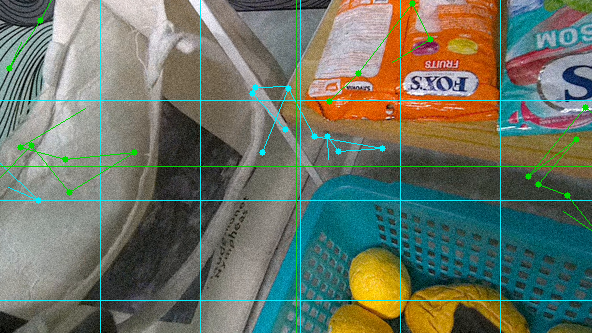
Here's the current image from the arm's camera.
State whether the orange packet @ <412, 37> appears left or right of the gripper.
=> right
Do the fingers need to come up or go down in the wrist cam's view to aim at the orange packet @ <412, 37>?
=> up
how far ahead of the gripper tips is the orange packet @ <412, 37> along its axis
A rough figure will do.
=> 7 in
